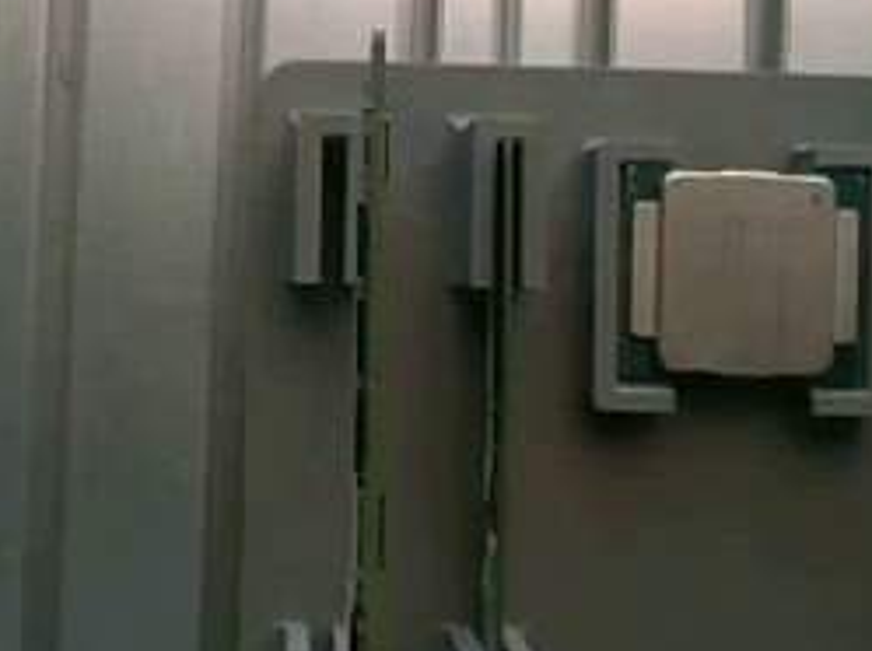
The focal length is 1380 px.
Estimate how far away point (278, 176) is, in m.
0.307
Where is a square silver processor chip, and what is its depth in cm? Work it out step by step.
Position in the image: (747, 239)
Opposite edges: (749, 173), (749, 376)
Size in the image = 376 - 173 = 203 px
Physical size ≈ 4.3 cm
Distance from the camera = focal length · physical size / size in the image = 1380 · 4.3 / 203 = 29.2 cm
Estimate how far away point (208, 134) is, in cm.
31.2
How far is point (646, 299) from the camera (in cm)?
29.3
